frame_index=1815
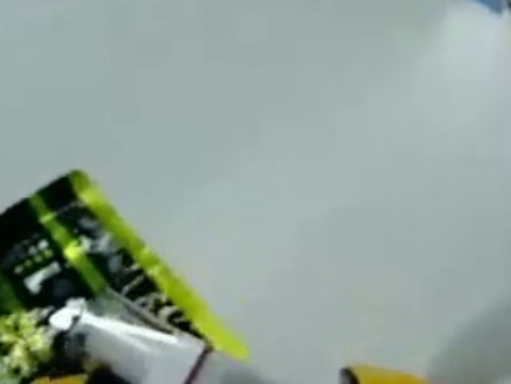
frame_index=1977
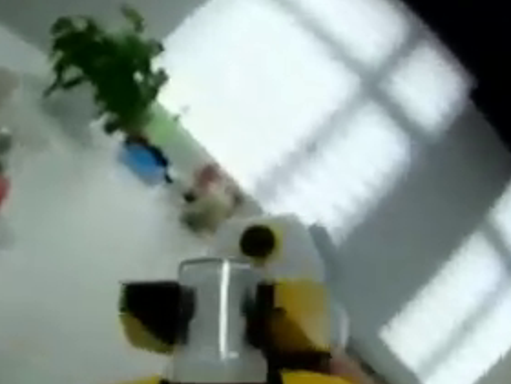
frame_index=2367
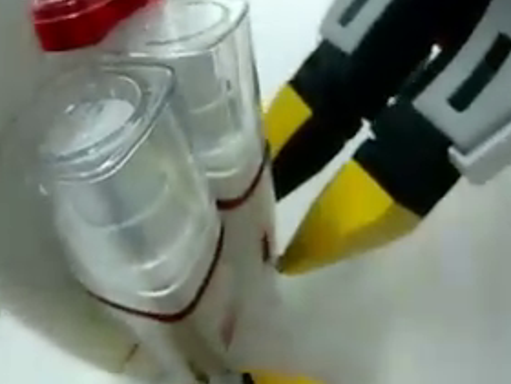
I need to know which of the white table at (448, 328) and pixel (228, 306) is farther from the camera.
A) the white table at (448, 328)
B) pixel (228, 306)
A)
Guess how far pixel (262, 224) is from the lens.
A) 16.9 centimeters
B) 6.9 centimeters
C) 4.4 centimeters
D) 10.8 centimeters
D)
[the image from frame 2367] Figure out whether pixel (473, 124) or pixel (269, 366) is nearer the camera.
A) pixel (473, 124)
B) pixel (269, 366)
A)
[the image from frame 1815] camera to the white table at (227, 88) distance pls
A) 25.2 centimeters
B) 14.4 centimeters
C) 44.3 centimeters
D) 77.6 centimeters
A)
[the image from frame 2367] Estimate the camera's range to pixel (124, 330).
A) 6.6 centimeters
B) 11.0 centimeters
B)
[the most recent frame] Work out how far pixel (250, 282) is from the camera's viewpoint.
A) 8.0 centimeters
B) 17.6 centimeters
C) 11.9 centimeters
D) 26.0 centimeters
C)
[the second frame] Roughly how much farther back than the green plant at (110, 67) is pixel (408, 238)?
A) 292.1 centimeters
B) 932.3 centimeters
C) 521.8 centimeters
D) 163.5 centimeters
D)
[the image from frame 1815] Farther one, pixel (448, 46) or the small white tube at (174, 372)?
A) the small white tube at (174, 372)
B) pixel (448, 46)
B)
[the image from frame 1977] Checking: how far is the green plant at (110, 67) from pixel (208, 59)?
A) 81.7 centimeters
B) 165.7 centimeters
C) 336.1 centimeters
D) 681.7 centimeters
B)
